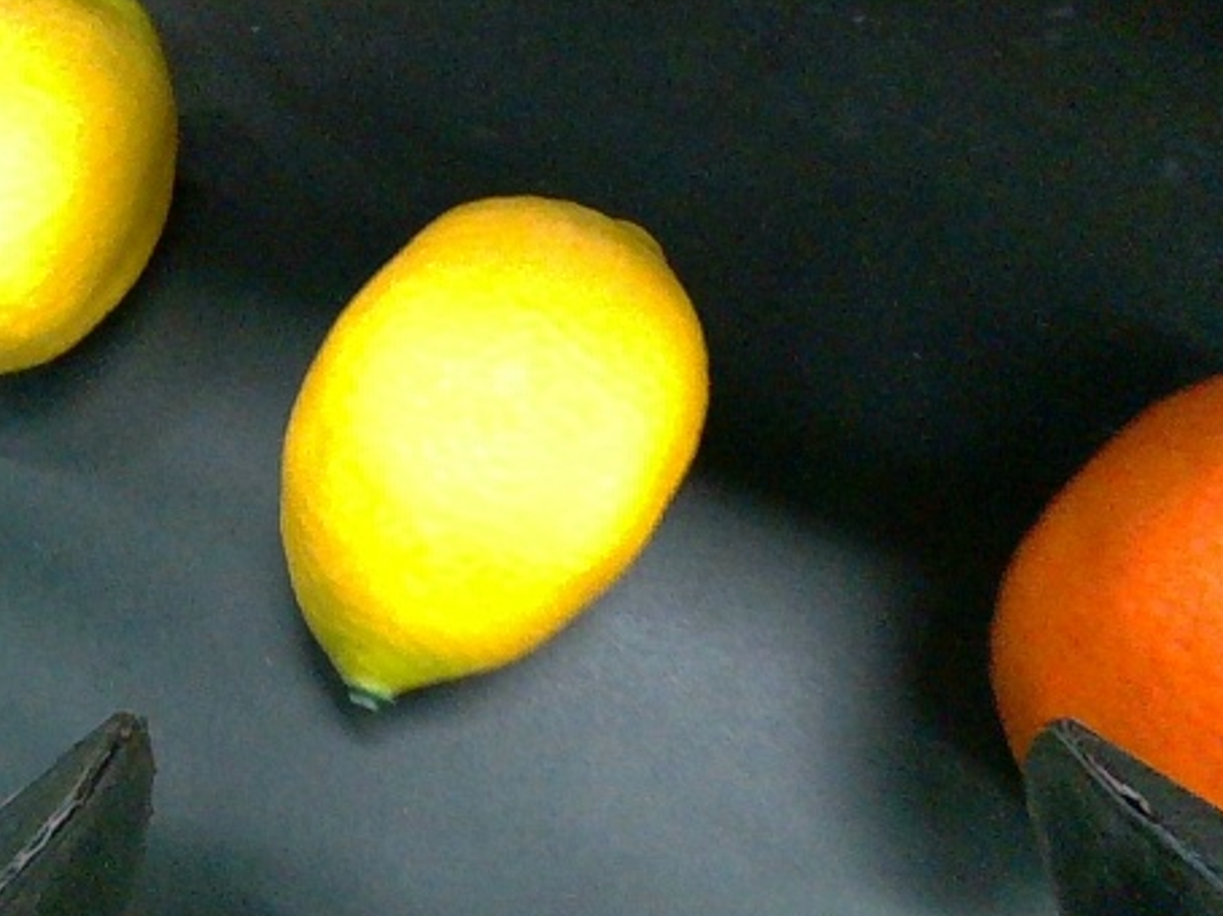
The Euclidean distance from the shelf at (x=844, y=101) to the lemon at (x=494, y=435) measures 14.4 cm.
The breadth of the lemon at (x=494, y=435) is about 7.9 cm.
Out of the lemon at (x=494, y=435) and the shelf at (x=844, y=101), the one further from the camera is the shelf.
